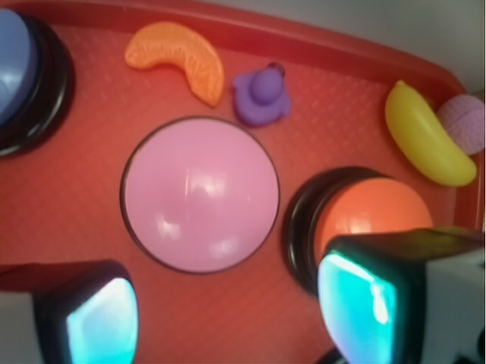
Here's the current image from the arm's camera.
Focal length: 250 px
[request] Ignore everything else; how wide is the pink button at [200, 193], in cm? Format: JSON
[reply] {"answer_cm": 7.2}
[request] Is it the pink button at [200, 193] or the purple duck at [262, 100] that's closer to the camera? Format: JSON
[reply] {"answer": "pink button"}
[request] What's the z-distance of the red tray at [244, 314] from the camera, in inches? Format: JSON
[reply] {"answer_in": 5.9}
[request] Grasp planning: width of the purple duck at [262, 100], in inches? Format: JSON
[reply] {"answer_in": 1.1}
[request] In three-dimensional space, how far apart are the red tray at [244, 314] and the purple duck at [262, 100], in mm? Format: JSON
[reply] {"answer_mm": 125}
